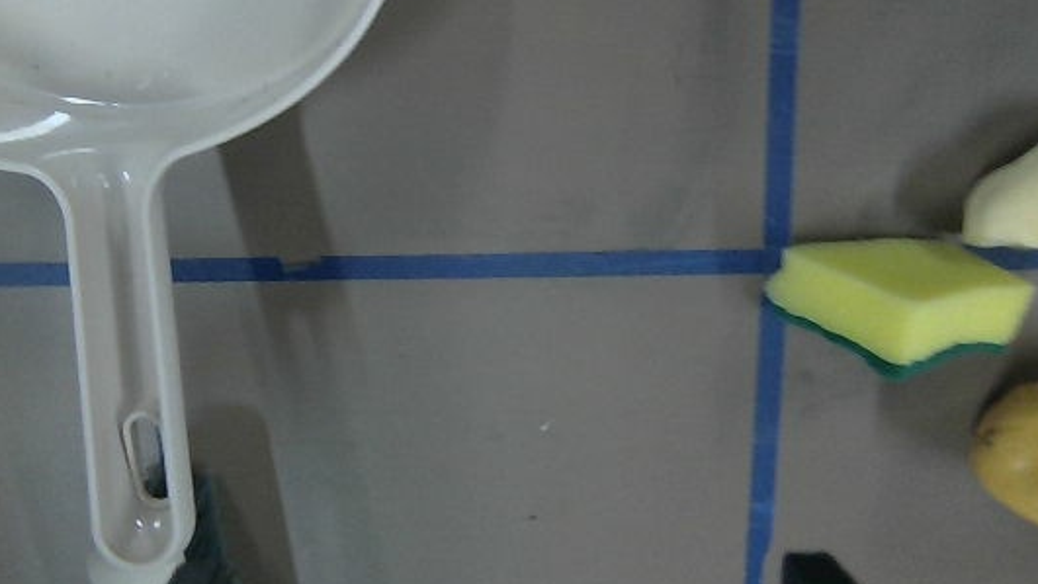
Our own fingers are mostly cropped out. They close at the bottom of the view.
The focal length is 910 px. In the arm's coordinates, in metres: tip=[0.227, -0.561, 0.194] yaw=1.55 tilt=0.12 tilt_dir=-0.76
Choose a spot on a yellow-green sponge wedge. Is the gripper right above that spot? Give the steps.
Yellow-green sponge wedge: pixel (909, 303)
Going straight down, the gripper lands at: (510, 300)
Offset right in the image ≈ 0.129 m
Offset up in the image ≈ 0.011 m
Image right, in the arm's axes = (cos(yaw), sin(yaw)) = (cos(1.55), sin(1.55)) = (0.021, 1.000)
Image up, in the arm's axes = (-sin(yaw), cos(yaw)) = (-1.000, 0.021)
Move = offset right · image right + offset up · image up = 0.129 · (0.021, 1.000) + 0.011 · (-1.000, 0.021) = (-0.008, 0.129) m
New position = tip + move = (0.227, -0.561) + (-0.008, 0.129) = (0.219, -0.432) m
Length of the move = √((-0.008)² + 0.129²) = 0.129 m
Lined up (within 0.02 m)? 0.129 ≥ 0.02, so no
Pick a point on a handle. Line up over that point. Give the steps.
Handle: pixel (110, 196)
Going straight down, the gripper lands at: (510, 300)
Offset right in the image ≈ -0.123 m
Offset up in the image ≈ 0.052 m
Image right, in the arm's axes = (cos(yaw), sin(yaw)) = (cos(1.55), sin(1.55)) = (0.021, 1.000)
Image up, in the arm's axes = (-sin(yaw), cos(yaw)) = (-1.000, 0.021)
Move = offset right · image right + offset up · image up = -0.123 · (0.021, 1.000) + 0.052 · (-1.000, 0.021) = (-0.055, -0.122) m
New position = tip + move = (0.227, -0.561) + (-0.055, -0.122) = (0.172, -0.683) m
Length of the move = √((-0.055)² + (-0.122)²) = 0.134 m
Lined up before the move (within 0.02 m)? 0.134 ≥ 0.02, so no
